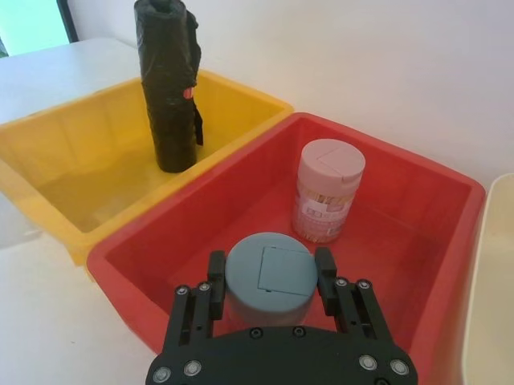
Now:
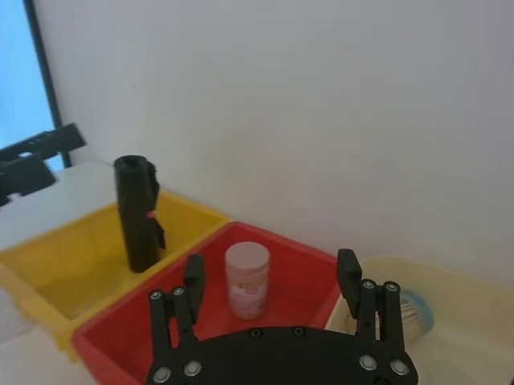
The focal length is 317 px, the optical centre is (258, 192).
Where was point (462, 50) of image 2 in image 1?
out of view
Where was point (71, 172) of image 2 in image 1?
[81, 46]
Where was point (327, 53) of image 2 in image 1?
out of view
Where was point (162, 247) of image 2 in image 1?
[200, 144]
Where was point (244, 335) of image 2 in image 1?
on the gripper
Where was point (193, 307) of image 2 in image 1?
on the gripper
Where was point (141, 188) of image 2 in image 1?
[177, 49]
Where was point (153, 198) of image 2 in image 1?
[193, 69]
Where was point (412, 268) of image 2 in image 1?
out of view
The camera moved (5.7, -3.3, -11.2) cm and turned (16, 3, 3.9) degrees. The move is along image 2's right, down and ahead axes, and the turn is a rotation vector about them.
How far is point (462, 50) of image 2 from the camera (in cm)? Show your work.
Same point in image 1: out of view, so can't triangulate
Depth by eye ~ 31.0 cm
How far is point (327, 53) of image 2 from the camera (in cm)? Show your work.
Same point in image 1: out of view, so can't triangulate
Depth by eye ~ 37.7 cm
